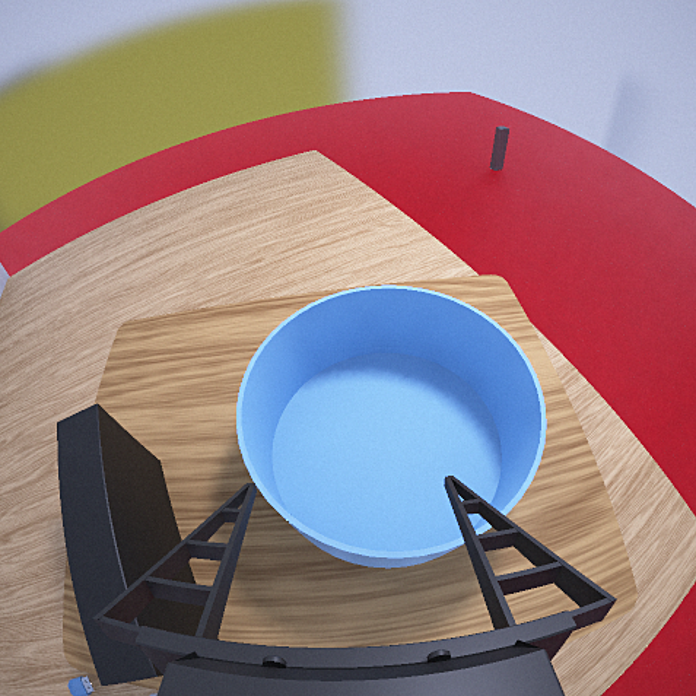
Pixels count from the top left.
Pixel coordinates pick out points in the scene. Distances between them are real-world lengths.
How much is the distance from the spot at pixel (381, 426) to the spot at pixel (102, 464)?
0.220 m
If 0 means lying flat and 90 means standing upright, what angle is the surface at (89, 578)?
0 degrees
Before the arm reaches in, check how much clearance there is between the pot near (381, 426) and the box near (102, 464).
0.088 m
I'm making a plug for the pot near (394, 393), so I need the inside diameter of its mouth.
0.200 m
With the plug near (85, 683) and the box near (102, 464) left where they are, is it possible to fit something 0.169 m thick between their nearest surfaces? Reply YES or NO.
NO
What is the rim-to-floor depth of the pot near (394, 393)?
0.083 m
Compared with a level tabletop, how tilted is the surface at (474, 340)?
89 degrees
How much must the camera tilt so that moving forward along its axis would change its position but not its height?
51 degrees
